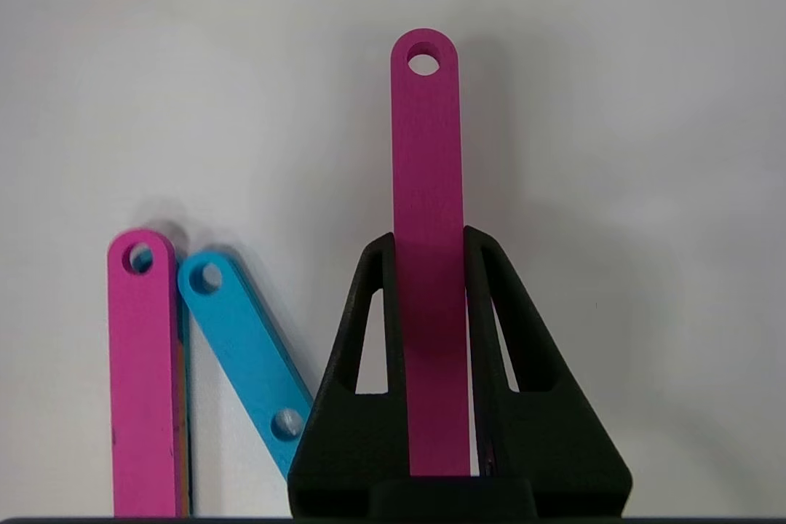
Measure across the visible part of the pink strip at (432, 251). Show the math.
Actual size ≈ 1.7 cm
Edge pixels: (396, 253), (462, 251)
Size in the image = √((462 - 396)² + (253 - 251)²) = 66 px
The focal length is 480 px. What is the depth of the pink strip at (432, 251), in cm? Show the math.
Depth = focal length × actual size / size in the image = 480 × 1.7 / 66 = 12.4 cm
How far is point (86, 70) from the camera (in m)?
0.152
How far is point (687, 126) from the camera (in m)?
0.142
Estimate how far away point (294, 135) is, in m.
0.149
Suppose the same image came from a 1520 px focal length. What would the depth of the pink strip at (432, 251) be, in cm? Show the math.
Depth = focal length × actual size / size in the image = 1520 × 1.7 / 66 = 39.2 cm
